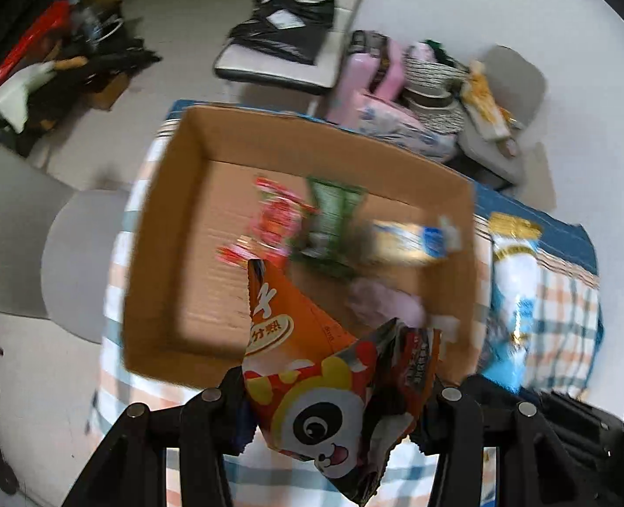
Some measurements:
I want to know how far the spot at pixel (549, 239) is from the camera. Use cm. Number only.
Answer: 44.5
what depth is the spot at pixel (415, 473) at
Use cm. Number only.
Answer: 29.1
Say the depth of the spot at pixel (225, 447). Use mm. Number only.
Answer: 61
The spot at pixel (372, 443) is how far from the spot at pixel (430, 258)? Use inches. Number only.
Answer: 10.2
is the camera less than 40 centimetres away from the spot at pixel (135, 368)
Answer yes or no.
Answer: Yes
